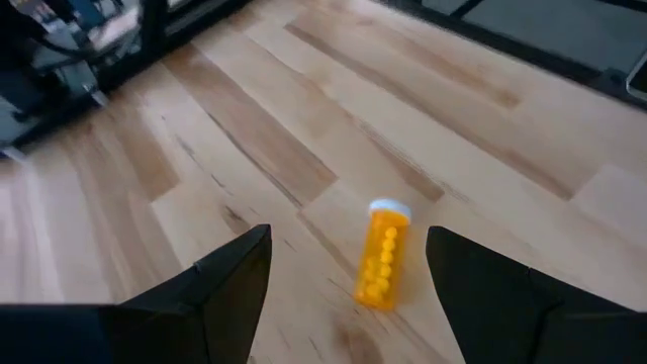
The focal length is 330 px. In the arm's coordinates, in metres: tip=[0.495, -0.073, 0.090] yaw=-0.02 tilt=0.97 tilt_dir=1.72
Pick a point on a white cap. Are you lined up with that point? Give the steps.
White cap: at (392, 206)
Spot straight below the gripper: (387, 313)
Error right in the picture: about 0.012 m
Error up in the picture: about 0.057 m
Picture right, in the arm's axes = (cos(yaw), sin(yaw)) = (cos(-0.02), sin(-0.02)) = (1.000, -0.020)
Picture up, in the arm's axes = (-sin(yaw), cos(yaw)) = (0.020, 1.000)
Move = error right * picture right + error up * picture up = 0.012 * (1.000, -0.020) + 0.057 * (0.020, 1.000) = (0.013, 0.057) m
New position = tip + move = (0.495, -0.073) + (0.013, 0.057) = (0.508, -0.016) m
Distance to move = sqrt(0.013^2 + 0.057^2) = 0.058 m
Lined up (within 0.02 m)? 0.058 >= 0.02, so no
